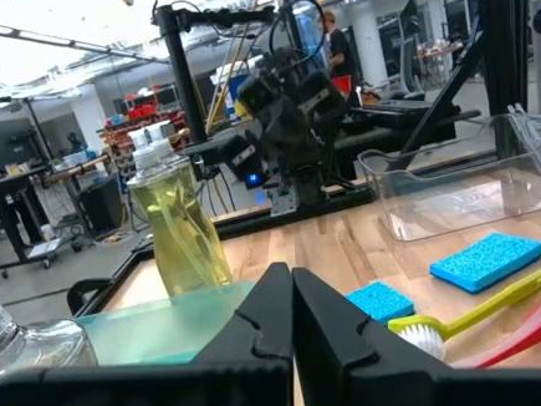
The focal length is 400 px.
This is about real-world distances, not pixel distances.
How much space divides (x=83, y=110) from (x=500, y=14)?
5.251 m

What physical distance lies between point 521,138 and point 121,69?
5.242 metres

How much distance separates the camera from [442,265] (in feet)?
1.464

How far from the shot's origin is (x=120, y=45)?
16.068 feet

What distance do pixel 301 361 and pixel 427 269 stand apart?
1.396ft

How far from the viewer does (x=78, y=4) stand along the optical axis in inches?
179.34

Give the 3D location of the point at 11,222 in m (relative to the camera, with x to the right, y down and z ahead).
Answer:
(-2.345, 0.174, 3.551)

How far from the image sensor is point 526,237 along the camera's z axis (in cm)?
47.7

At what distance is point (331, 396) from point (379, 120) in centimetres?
98.3

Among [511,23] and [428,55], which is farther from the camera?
[428,55]

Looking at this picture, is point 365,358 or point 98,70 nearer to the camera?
point 365,358

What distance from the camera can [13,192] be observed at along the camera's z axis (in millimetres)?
3547

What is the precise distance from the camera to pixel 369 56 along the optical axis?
4.762 metres

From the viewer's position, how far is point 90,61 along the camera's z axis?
4944 millimetres

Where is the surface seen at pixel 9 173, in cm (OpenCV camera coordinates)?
(-234.2, -26.2, 352.1)

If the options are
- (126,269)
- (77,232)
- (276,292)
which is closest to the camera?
(276,292)

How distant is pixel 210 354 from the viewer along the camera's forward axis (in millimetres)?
60

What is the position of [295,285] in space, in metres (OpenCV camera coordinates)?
(0.006, 0.019, 0.091)

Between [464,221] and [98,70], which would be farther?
[98,70]

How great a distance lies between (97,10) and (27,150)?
2038 mm

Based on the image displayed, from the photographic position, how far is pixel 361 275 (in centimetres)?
49.7

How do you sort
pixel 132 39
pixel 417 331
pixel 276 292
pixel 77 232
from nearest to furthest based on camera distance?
1. pixel 276 292
2. pixel 417 331
3. pixel 77 232
4. pixel 132 39

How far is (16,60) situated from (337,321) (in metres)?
5.730
